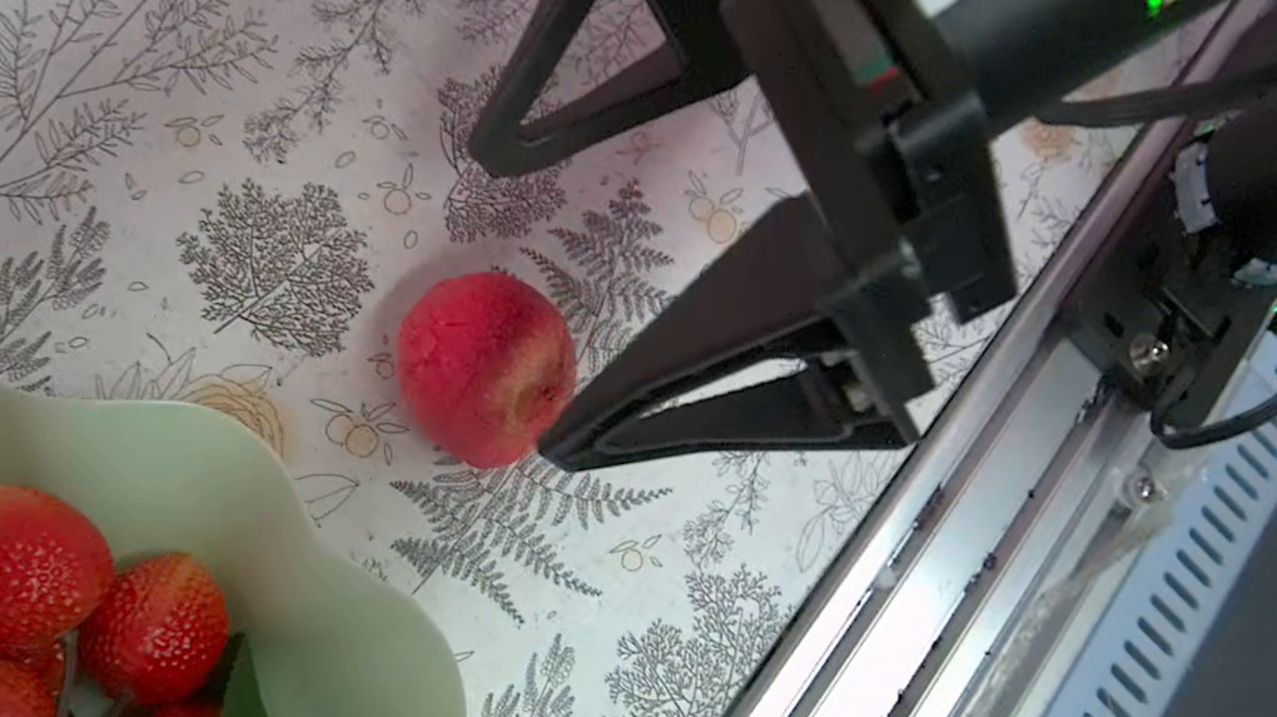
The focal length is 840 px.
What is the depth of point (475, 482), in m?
0.286
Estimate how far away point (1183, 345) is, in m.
0.341
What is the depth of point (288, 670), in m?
0.233
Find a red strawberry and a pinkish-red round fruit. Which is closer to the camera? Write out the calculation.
Red strawberry: at (158, 631), depth ≈ 21.1 cm
Pinkish-red round fruit: at (483, 344), depth ≈ 24.3 cm
Compare the depths: 21.1 < 24.3
Closer: red strawberry
